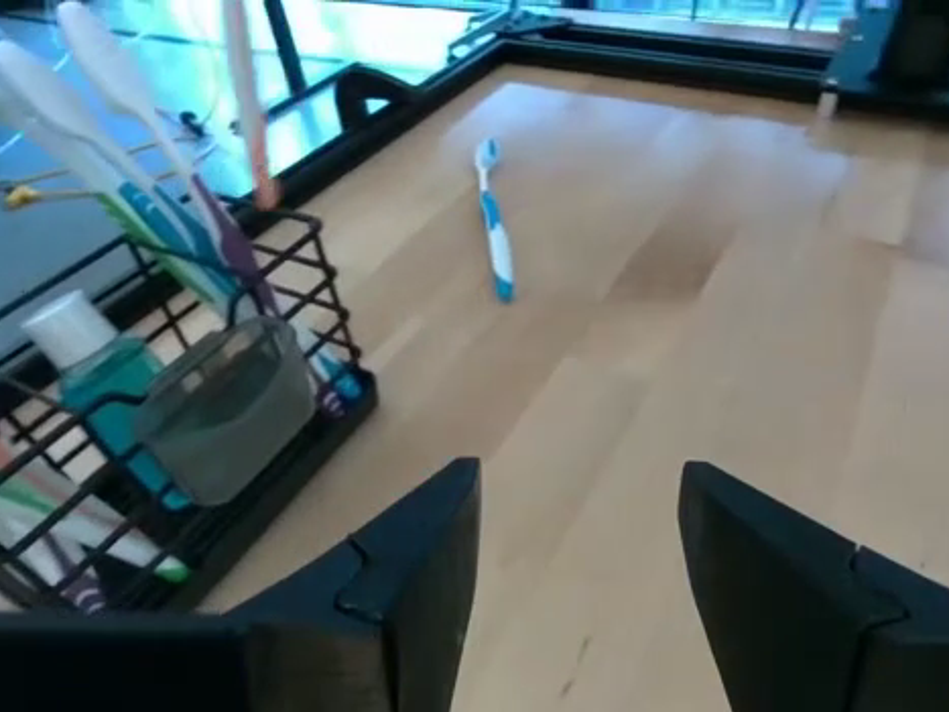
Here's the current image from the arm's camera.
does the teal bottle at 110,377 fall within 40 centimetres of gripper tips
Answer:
yes
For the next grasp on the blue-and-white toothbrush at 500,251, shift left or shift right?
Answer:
Left, that's it.
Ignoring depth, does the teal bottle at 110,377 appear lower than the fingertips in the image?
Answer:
No.
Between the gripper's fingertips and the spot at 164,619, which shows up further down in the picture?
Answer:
The spot at 164,619 is further down in the picture.
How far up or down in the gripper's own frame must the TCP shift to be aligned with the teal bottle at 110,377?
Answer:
Shift 1.1 inches down.
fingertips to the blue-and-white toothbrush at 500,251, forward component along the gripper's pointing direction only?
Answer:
12.1 inches ahead.
